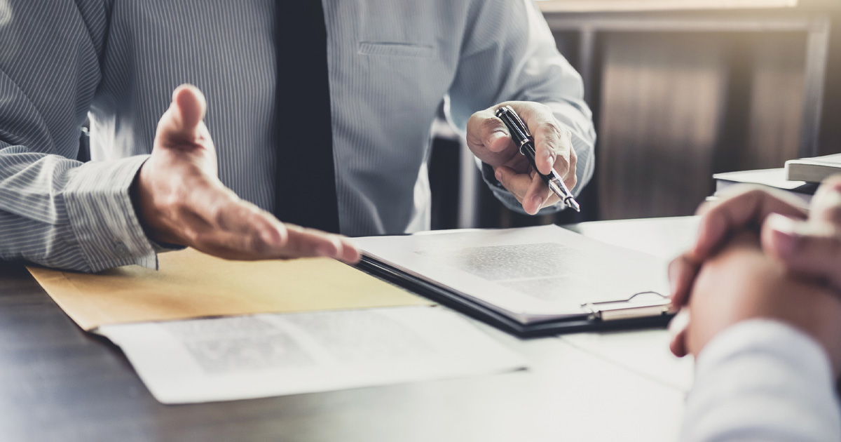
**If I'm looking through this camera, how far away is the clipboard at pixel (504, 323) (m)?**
0.921 metres.

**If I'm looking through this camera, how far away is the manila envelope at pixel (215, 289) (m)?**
0.993 metres.

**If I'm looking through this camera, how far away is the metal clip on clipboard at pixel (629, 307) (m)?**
0.947 metres.

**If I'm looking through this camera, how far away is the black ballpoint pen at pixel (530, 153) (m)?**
1.232 metres.

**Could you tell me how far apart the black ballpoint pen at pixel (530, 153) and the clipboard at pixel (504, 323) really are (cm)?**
35.3 centimetres.

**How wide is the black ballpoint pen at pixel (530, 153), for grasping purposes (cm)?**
1.1 centimetres.

